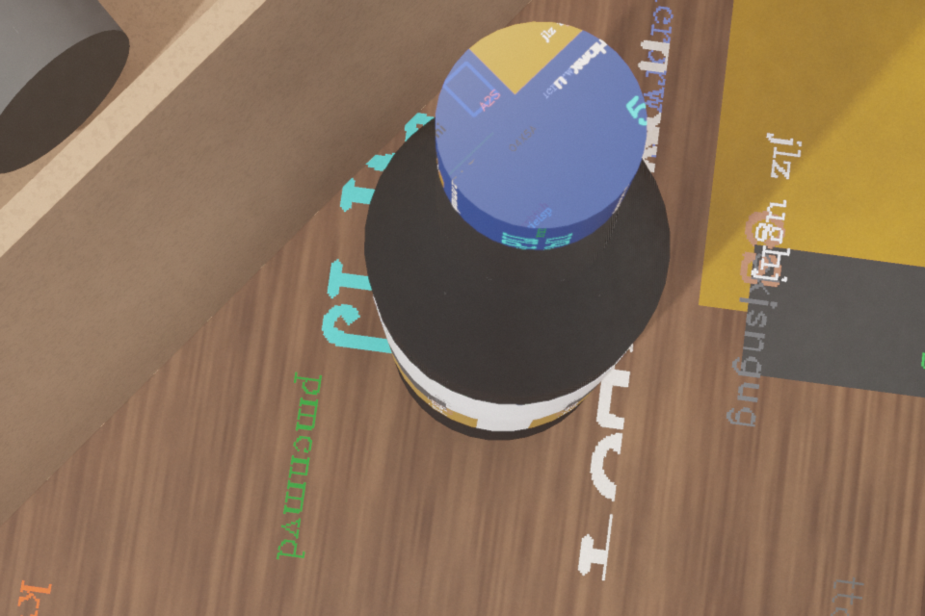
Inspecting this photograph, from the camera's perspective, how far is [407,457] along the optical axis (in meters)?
0.462

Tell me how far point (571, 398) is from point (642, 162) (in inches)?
2.50

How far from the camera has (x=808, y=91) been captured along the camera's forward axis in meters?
0.477

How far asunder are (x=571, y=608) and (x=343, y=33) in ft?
0.590

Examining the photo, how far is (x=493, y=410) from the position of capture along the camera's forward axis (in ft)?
1.195

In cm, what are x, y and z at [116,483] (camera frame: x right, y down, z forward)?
(-9.4, 4.8, 46.1)

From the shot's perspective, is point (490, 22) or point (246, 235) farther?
point (490, 22)

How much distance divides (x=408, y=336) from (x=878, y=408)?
0.190 m

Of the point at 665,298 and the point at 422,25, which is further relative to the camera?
the point at 665,298

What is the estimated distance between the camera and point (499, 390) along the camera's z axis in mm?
325

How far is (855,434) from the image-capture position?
0.464 m

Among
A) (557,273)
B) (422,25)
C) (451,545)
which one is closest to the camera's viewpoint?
(557,273)

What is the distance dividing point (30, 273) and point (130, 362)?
11.8 centimetres

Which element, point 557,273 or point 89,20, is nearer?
point 557,273

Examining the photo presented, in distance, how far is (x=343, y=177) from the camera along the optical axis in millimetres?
463

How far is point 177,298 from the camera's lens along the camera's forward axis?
0.420 meters

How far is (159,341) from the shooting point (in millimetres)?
439

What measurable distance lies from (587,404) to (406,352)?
0.440 feet

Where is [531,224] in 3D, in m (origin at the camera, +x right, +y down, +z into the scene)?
(0.010, -0.012, 0.236)

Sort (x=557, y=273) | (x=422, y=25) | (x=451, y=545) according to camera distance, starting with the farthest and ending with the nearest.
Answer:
1. (x=451, y=545)
2. (x=422, y=25)
3. (x=557, y=273)

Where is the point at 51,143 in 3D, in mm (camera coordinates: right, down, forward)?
(-110, -44, 453)

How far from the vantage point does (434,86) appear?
0.465 m

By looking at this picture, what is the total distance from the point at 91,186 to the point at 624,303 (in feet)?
0.327
